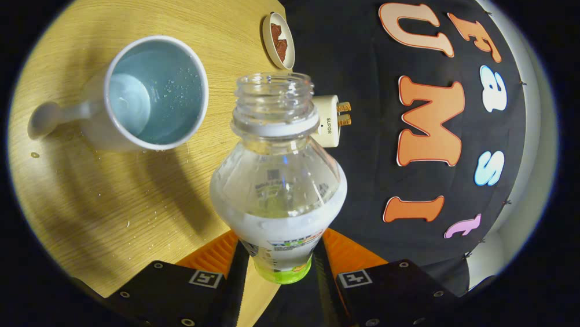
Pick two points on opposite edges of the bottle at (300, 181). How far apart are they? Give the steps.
True size ≈ 5.9 cm
Edge pixels: (223, 161), (346, 193)
Size in pixels = √((346 - 223)² + (193 - 161)²) = 127 px
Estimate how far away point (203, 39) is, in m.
0.258
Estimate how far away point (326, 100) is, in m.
0.434
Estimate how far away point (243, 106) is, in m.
0.069
